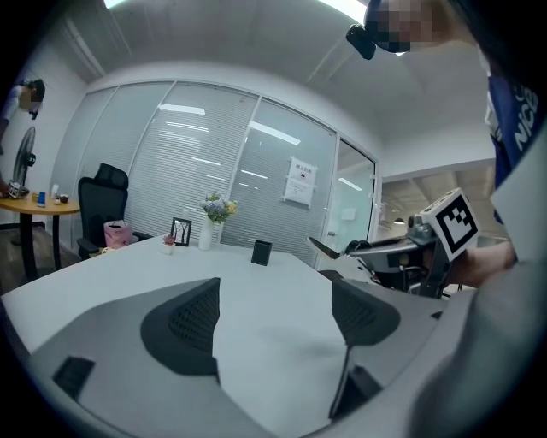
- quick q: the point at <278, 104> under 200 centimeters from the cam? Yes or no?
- yes
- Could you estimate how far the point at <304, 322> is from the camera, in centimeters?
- 28.6 centimeters
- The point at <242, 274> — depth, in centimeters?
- 51.2 centimeters
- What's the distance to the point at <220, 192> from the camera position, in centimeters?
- 109.9 centimeters
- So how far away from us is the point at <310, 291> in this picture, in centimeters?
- 47.3 centimeters
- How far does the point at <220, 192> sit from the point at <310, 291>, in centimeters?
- 103.5 centimeters
